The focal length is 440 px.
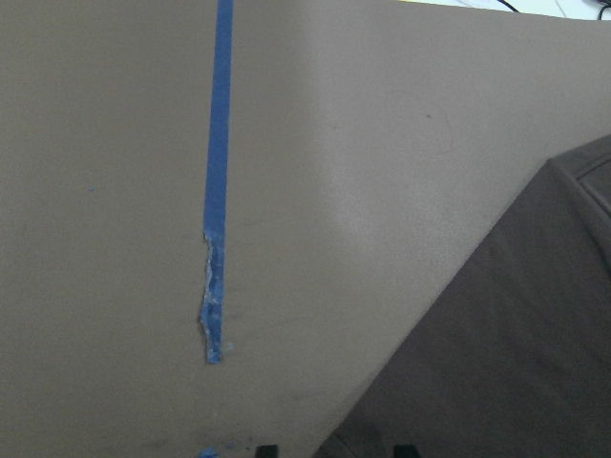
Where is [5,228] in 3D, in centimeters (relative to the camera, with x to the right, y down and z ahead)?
(-12.9, -0.1, 18.9)

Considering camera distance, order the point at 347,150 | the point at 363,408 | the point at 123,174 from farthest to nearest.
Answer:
1. the point at 347,150
2. the point at 123,174
3. the point at 363,408

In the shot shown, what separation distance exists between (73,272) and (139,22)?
170 mm

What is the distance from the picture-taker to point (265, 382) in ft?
0.56

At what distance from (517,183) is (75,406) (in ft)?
0.77

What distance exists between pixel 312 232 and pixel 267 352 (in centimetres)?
6.1

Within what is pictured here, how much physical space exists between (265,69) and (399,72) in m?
0.09

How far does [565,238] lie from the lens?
0.750 ft

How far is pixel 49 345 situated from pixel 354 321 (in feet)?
0.39

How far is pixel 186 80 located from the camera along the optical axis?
251 millimetres

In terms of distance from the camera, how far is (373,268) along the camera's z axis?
0.669 feet

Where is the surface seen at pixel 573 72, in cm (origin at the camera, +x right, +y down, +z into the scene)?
(18.6, -11.0, 30.7)

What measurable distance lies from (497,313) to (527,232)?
53 millimetres

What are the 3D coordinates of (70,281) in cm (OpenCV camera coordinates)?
(-9.6, 2.0, 18.1)

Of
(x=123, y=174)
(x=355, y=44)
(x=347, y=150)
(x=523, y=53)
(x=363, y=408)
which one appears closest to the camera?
(x=363, y=408)

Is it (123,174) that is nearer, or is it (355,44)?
(123,174)

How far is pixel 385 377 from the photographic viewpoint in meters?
0.18

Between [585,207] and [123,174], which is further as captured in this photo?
[585,207]

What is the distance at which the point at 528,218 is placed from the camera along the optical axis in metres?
0.23

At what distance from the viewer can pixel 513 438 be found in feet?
0.57

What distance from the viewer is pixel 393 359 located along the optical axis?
0.599ft

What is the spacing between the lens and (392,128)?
254 mm
